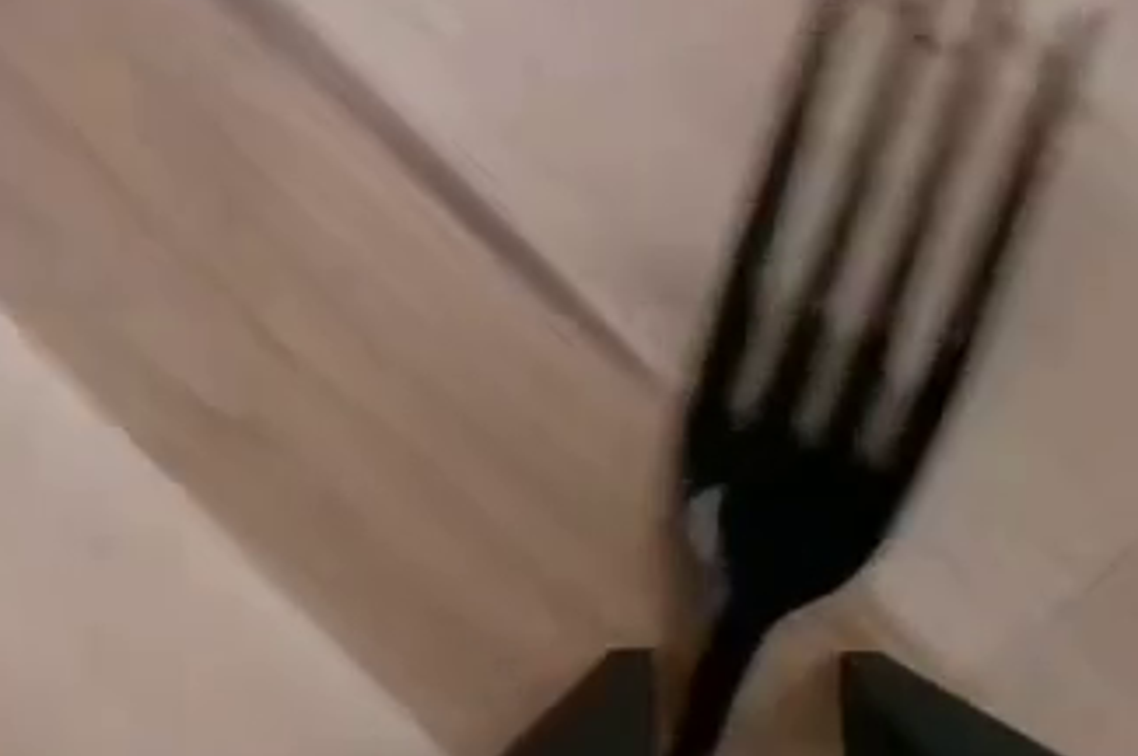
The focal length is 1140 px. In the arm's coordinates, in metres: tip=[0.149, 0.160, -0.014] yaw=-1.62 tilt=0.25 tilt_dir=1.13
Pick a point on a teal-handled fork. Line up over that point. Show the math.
Teal-handled fork: at (800, 519)
Going straight down, the gripper lands at: (766, 688)
Gap right in the picture ≈ 0.002 m
Gap up in the picture ≈ 0.017 m
Picture right, in the arm's axes = (cos(yaw), sin(yaw)) = (cos(-1.62), sin(-1.62)) = (-0.049, -0.999)
Picture up, in the arm's axes = (-sin(yaw), cos(yaw)) = (0.999, -0.049)
Move = gap right · picture right + gap up · picture up = 0.002 · (-0.049, -0.999) + 0.017 · (0.999, -0.049) = (0.017, -0.003) m
Goal = tip + move = (0.149, 0.160) + (0.017, -0.003) = (0.166, 0.157) m
Length of the move = √(0.017² + (-0.003)²) = 0.017 m
Lined up before the move (within 0.02 m)? 0.017 < 0.02, so yes
